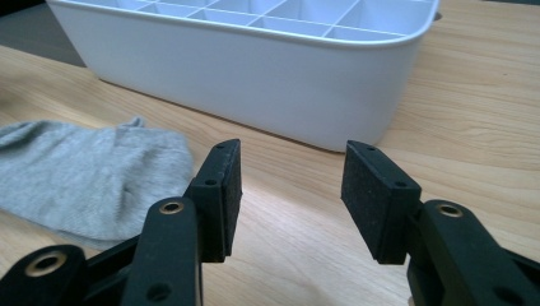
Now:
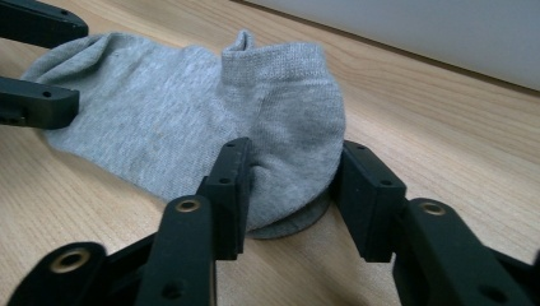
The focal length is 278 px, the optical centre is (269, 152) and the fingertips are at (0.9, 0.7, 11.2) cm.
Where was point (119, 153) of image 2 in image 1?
[31, 202]
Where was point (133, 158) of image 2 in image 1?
[42, 205]
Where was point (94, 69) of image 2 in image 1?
[23, 145]
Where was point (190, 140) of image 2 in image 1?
[86, 188]
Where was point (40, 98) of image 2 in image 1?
out of view
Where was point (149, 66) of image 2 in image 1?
[70, 142]
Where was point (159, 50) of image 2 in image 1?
[80, 131]
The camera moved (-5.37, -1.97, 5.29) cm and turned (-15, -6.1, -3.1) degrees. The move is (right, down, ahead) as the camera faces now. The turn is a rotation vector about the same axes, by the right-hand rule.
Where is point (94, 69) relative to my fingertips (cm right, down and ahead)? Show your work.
Same point in image 1: (23, 145)
Lens distortion: small
Corrected for the turn = (23, 145) rotated by (15, 6.1, 3.1) degrees = (64, 61)
Shift in x = 64 - 94 = -30 px
Pixels from centre = 64 - 269 = -205 px
Depth = (focal length * move right - pixels from centre * move ahead) / shift = (278 * (-5.37) - (-205) * 5.29) / (-30) = (-1492.86 - (-1084.45)) / (-30) = -408.41 / (-30) = 13.6 cm
Right of the camera = (x - centre x) * depth / focal length = (94 - 269) * 13.6 / 278 = -8.6 cm
Down from the camera = (y - centre y) * depth / focal length = (69 - 152) * 13.6 / 278 = -4.1 cm
Offset = (right, down, depth) - fingertips = (-8.6, -4.1, 13.6) - (0.9, 0.7, 11.2) = (-9.5, -4.8, 2.4) cm
Between the fingers? no
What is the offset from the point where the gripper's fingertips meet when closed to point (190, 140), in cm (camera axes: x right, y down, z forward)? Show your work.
Same point in image 1: (86, 188)
Lens distortion: small
Corrected for the turn = (86, 188) rotated by (15, 6.1, 3.1) degrees = (125, 106)
Shift in x = 125 - 190 = -65 px
Pixels from centre = 125 - 269 = -144 px
Depth = (focal length * move right - pixels from centre * move ahead) / shift = (278 * (-5.37) - (-144) * 5.29) / (-65) = (-1492.86 - (-761.76)) / (-65) = -731.1 / (-65) = 11.2 cm
Right of the camera = (x - centre x) * depth / focal length = (190 - 269) * 11.2 / 278 = -3.2 cm
Down from the camera = (y - centre y) * depth / focal length = (140 - 152) * 11.2 / 278 = -0.5 cm
Offset = (right, down, depth) - fingertips = (-3.2, -0.5, 11.2) - (0.9, 0.7, 11.2) = (-4.1, -1.2, 0.0) cm
Between the fingers? maybe
